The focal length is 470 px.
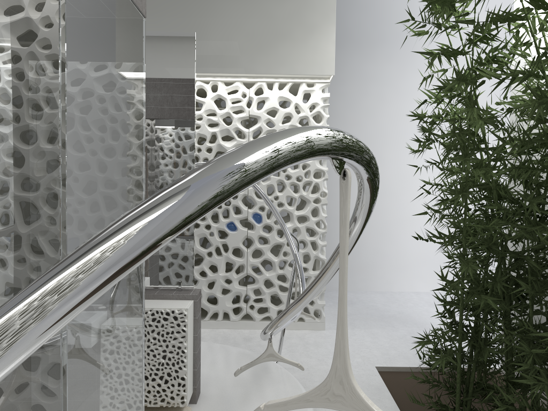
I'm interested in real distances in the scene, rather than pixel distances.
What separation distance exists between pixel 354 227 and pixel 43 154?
0.97 meters

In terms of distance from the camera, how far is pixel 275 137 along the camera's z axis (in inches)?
27.7

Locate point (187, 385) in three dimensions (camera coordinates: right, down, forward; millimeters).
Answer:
(-618, 1288, 3396)

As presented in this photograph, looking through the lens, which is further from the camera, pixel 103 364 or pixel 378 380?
pixel 378 380

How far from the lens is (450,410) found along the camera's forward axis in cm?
338

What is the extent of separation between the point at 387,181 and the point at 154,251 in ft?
26.1

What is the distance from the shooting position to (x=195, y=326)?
11.8 ft

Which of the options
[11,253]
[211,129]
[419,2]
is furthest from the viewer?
[419,2]

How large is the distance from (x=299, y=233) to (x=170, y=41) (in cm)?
306

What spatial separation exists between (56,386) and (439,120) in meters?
3.39

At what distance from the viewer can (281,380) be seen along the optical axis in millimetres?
4113

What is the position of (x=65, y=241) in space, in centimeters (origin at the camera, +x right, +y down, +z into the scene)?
(-56, 10, 128)

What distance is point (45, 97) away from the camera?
1262 millimetres

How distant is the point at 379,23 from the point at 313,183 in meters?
3.78

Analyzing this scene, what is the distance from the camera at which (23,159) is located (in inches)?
49.9

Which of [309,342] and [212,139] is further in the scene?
[212,139]

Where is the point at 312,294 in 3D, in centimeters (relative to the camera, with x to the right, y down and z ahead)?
(18, 41, 220)

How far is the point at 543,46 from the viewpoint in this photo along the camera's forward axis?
4171mm

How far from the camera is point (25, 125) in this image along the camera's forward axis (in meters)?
1.26

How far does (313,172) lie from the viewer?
5.94 m

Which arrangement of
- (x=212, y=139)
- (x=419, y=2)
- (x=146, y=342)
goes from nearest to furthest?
(x=146, y=342) → (x=212, y=139) → (x=419, y=2)

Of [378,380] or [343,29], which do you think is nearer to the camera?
[378,380]

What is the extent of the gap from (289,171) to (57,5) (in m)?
4.74
